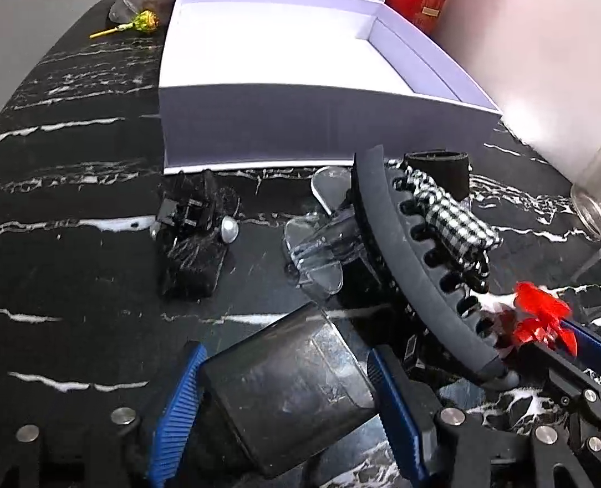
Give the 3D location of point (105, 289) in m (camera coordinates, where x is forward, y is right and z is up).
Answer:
(0.140, -0.092, -0.021)

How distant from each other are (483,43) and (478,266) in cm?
32.2

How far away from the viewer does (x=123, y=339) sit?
0.130 metres

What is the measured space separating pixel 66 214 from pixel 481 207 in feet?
0.887

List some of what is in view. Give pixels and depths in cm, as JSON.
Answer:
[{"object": "long curved black hair clip", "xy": [419, 275], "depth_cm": 13.0}, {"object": "black marbled table", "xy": [64, 275], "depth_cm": 13.9}, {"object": "dark smoky plastic cup", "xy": [291, 385], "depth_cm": 9.4}, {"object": "red propeller toy", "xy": [541, 319], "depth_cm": 14.2}, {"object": "open white box", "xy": [286, 70], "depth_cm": 27.0}, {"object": "small black furry clip", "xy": [194, 241], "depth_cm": 13.7}]

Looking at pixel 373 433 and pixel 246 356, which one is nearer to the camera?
pixel 246 356

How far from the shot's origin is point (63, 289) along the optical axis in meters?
0.135

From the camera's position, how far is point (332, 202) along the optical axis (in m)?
0.191

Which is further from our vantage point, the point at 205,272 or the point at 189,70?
the point at 189,70

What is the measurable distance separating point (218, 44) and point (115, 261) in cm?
24.2

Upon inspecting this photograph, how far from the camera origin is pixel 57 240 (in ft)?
0.485

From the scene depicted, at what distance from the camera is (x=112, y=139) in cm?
19.5

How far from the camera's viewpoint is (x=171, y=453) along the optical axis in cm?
6.9

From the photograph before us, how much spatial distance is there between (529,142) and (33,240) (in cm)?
44.3

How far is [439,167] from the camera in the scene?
176 mm

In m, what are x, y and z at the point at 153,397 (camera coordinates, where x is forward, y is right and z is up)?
(0.079, -0.039, -0.041)

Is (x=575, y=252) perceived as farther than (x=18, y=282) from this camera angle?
Yes

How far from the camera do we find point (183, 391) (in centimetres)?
8.7
